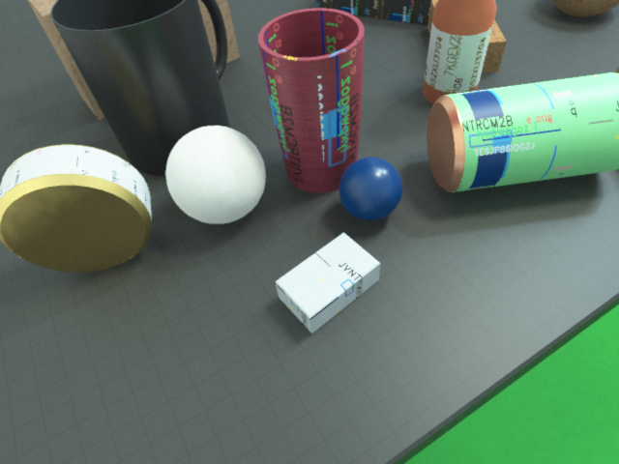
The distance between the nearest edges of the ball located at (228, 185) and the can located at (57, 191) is 0.012 metres.
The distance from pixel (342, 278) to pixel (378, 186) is 0.065 metres.
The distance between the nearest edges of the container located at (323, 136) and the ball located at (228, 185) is 0.017 metres.
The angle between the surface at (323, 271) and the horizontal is 0°.
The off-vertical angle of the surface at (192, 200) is 14°.
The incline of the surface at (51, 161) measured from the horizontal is 9°.
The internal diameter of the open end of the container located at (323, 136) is 0.057 metres.
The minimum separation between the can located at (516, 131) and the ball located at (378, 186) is 0.031 metres.
